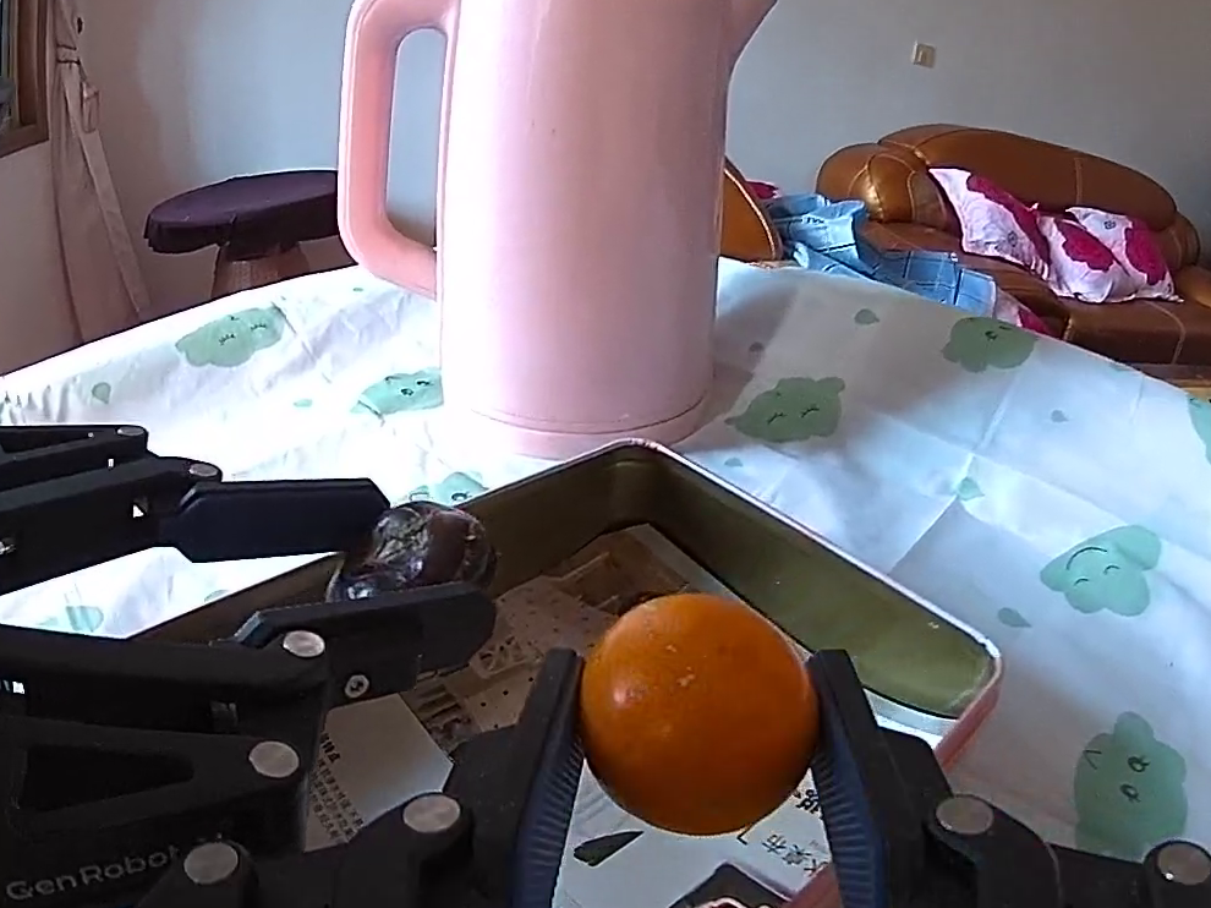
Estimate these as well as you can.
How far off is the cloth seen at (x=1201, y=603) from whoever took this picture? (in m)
approximately 0.272 m
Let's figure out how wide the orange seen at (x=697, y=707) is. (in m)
approximately 0.033 m
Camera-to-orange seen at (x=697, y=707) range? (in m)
approximately 0.095 m
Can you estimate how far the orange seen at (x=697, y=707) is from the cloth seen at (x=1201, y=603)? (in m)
approximately 0.286 m
